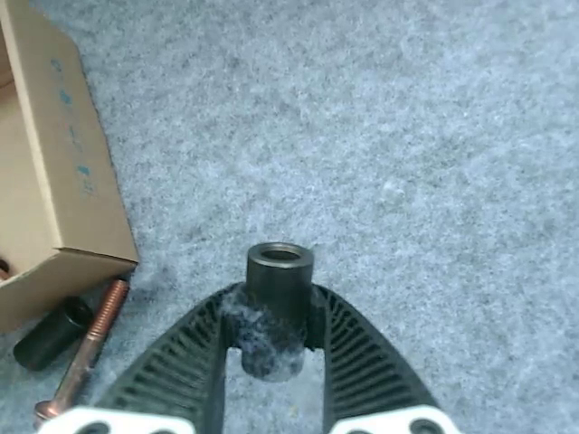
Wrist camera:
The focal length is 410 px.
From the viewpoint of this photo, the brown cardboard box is 16.5 cm away.
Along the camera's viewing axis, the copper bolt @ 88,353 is 19.5 cm out.
